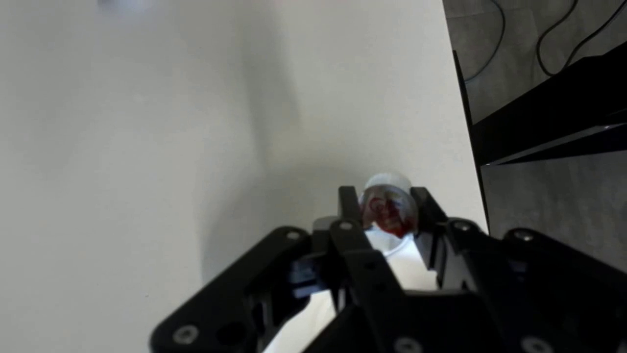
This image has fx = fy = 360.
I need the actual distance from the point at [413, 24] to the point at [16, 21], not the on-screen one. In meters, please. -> The distance is about 0.304 m.
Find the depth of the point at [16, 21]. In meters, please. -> It's roughly 0.275 m from the lens.
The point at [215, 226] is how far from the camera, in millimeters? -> That's 261 mm.
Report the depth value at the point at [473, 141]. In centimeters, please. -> The depth is 86.3 cm.
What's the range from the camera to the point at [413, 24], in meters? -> The depth is 0.277 m.
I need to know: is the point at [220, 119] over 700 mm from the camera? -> no
